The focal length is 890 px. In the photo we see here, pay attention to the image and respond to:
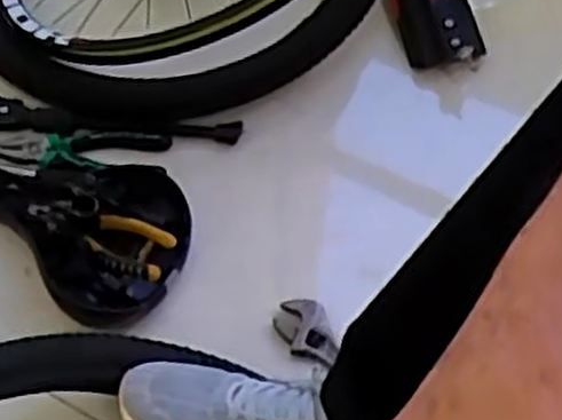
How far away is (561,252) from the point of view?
29.9cm

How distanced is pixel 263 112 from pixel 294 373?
288 millimetres

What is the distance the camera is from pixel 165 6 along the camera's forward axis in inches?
40.89

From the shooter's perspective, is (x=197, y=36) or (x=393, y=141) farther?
(x=393, y=141)

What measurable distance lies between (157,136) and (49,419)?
0.31m

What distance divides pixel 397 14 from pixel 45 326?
497 millimetres

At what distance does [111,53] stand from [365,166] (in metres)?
0.30

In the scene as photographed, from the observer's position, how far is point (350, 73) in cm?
96.8

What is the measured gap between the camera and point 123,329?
77.9cm

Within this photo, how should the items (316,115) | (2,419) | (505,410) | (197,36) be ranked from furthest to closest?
1. (316,115)
2. (197,36)
3. (2,419)
4. (505,410)

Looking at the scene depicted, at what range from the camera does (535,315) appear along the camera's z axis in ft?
0.96

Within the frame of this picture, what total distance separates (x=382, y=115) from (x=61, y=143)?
345 mm

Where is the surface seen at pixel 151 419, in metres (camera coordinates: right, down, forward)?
(-0.099, 0.161, 0.676)

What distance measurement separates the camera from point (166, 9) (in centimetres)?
104.3

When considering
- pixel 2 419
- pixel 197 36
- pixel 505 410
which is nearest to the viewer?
pixel 505 410

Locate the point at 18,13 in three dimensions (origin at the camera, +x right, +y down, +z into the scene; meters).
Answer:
(-0.283, -0.213, 0.936)

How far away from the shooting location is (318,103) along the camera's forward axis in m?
0.96

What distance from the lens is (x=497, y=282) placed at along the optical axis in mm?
311

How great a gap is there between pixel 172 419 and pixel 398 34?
51.0 cm

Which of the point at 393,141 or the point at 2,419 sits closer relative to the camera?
the point at 2,419

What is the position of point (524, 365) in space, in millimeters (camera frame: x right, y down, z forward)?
(74, 48, 285)

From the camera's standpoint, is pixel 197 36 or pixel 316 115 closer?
pixel 197 36

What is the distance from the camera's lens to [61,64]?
35.82 inches
